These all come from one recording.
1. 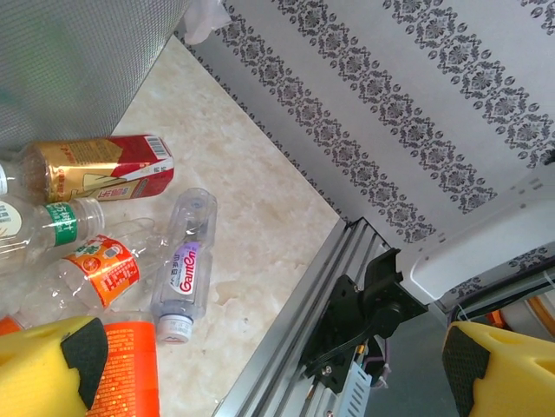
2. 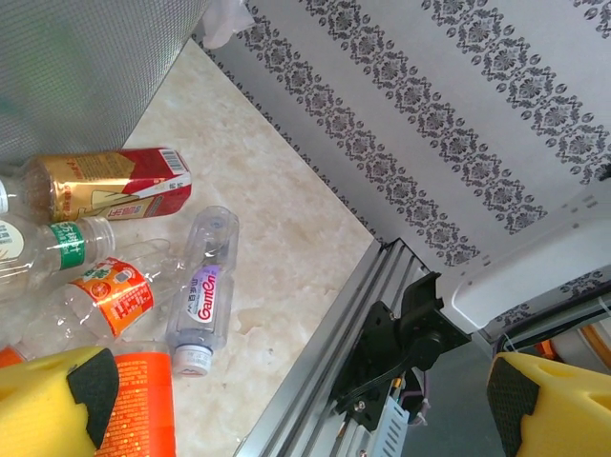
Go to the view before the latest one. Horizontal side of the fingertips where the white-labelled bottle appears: left
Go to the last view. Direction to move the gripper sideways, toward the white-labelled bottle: left.
